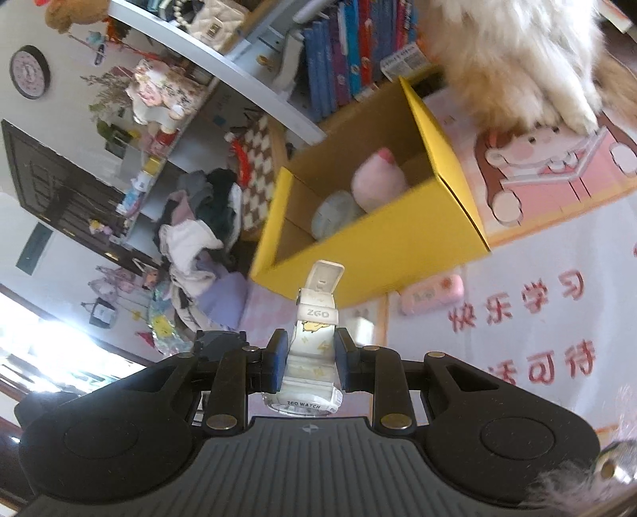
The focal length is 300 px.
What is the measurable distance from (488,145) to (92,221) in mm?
2224

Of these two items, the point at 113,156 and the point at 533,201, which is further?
the point at 113,156

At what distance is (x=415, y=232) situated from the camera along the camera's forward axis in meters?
0.242

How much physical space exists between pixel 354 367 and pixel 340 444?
0.045m

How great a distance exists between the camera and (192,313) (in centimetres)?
76.4

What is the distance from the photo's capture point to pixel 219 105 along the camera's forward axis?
2.818 feet

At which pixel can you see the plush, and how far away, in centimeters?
(378, 183), 33.5 centimeters

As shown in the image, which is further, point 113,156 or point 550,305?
point 113,156

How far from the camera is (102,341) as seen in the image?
203.2 centimetres

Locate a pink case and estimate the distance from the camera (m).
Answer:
[432, 294], 0.270 m

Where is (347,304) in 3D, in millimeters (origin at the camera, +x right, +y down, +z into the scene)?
(48, 48, 367)

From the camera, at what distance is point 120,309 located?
2.174 meters

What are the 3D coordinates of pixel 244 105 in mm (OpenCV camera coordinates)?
(-208, -513, 846)

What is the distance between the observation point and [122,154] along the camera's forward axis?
1064mm

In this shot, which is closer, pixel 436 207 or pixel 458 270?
pixel 436 207

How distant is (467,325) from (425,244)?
0.282ft

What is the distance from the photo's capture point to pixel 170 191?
3.785 ft

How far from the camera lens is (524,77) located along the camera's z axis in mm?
193

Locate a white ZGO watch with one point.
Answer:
[312,342]

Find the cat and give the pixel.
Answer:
(525, 59)

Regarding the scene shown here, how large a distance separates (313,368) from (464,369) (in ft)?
0.209
